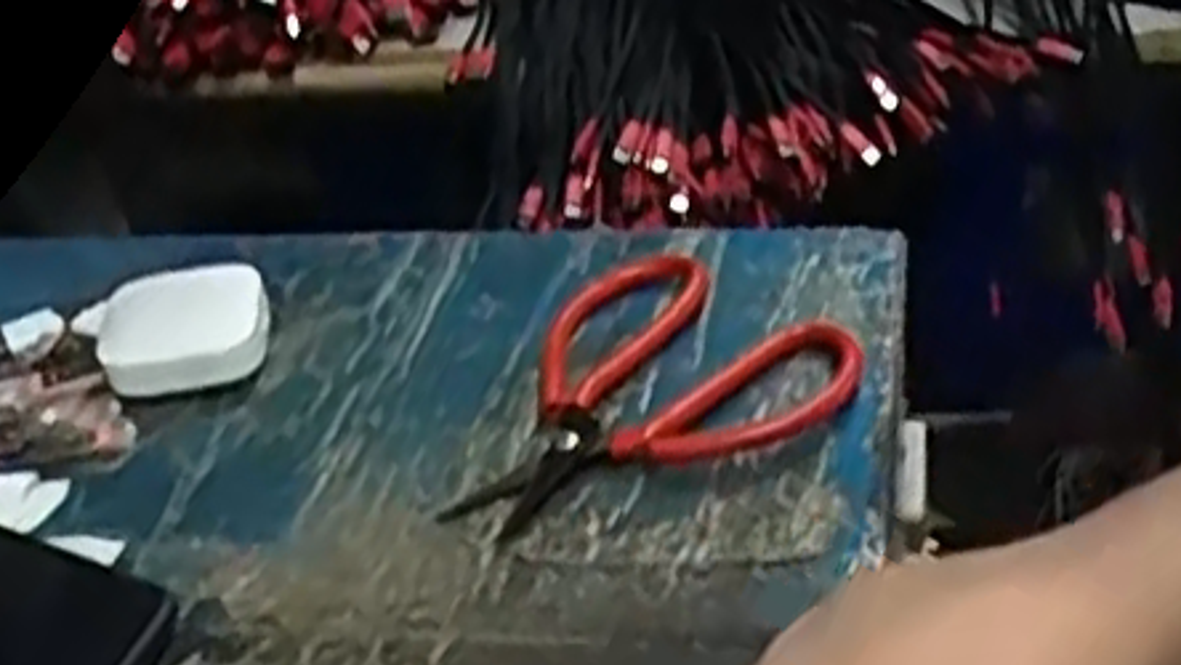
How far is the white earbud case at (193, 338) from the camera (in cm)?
47.4
